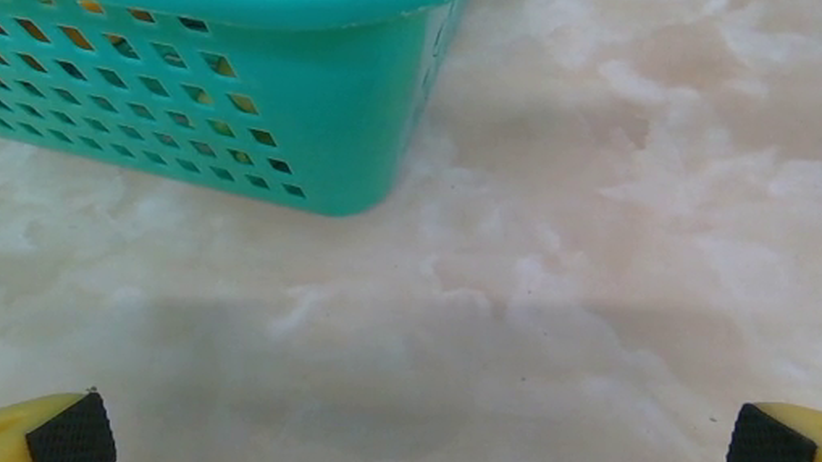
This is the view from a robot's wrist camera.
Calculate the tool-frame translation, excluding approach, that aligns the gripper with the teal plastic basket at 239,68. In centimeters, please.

Left: 3.4 centimeters, up: 4.2 centimeters

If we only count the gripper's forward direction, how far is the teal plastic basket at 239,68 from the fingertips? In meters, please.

Roughly 0.048 meters

